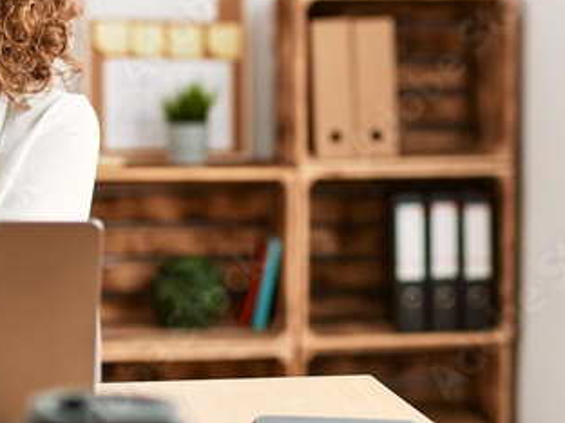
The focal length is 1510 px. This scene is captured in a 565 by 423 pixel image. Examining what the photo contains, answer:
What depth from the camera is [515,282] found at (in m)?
4.04

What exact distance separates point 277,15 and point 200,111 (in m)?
0.37

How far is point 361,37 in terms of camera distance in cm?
387

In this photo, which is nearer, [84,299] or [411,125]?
[84,299]

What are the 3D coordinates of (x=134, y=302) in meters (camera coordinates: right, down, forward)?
(-0.40, 0.25, 4.13)

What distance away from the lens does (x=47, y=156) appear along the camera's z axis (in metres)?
2.06

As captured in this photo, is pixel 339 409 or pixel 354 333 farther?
pixel 354 333

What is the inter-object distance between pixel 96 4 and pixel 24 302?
2.73m

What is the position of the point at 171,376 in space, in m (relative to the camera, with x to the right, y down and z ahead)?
(-0.30, 0.44, 4.04)

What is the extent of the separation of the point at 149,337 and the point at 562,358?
105cm

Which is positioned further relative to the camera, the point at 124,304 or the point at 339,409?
the point at 124,304

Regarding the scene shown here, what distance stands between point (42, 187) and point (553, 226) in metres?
2.03

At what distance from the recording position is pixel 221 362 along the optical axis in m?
4.17

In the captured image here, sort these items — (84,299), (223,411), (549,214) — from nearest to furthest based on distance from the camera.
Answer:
(84,299)
(223,411)
(549,214)

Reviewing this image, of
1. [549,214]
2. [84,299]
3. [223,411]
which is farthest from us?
[549,214]

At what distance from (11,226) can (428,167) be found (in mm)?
2609

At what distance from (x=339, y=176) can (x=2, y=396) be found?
2.52 m

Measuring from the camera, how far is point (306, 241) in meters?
3.89

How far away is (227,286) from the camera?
164 inches

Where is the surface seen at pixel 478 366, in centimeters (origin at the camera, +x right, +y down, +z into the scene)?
(56, 44, 427)

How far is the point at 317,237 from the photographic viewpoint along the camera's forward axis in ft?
13.7

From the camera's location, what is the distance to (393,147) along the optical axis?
392 centimetres

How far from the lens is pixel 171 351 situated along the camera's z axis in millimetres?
3798
